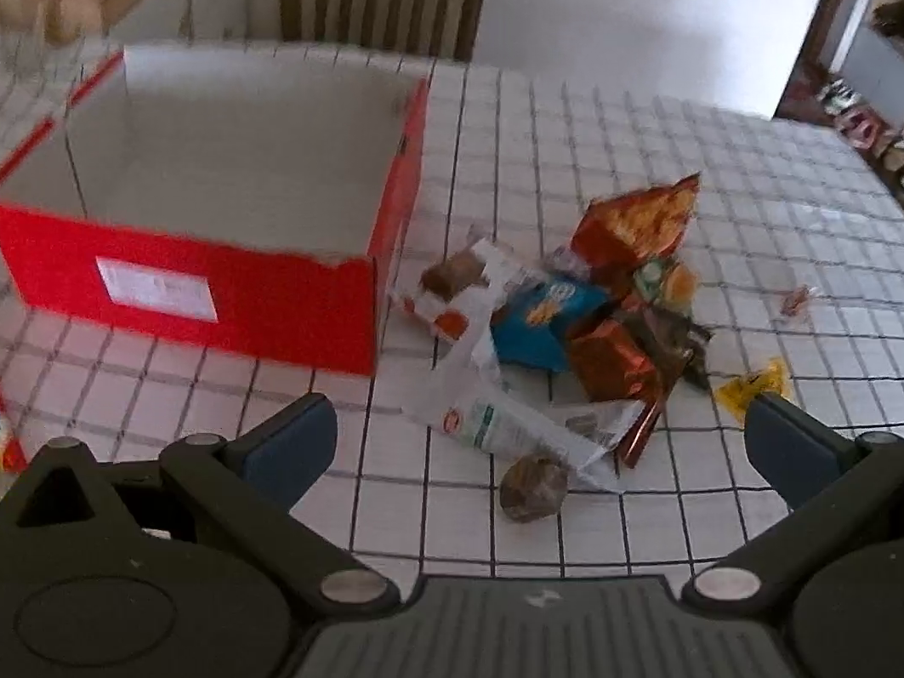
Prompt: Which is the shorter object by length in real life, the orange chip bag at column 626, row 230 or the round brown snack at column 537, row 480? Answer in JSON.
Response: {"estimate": "round brown snack"}

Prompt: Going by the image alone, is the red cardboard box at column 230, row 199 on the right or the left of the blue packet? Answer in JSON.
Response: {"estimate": "left"}

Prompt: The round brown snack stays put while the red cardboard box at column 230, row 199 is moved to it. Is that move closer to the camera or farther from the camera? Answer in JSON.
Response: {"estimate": "closer"}

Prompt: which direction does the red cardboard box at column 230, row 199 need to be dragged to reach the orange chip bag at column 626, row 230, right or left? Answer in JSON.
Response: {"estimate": "right"}

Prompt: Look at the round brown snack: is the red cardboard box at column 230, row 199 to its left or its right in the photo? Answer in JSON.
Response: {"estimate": "left"}

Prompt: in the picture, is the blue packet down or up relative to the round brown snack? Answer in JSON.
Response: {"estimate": "up"}

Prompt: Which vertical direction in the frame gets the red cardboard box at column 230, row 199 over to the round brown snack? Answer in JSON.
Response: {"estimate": "down"}

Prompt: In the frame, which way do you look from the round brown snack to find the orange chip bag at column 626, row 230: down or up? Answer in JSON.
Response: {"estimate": "up"}

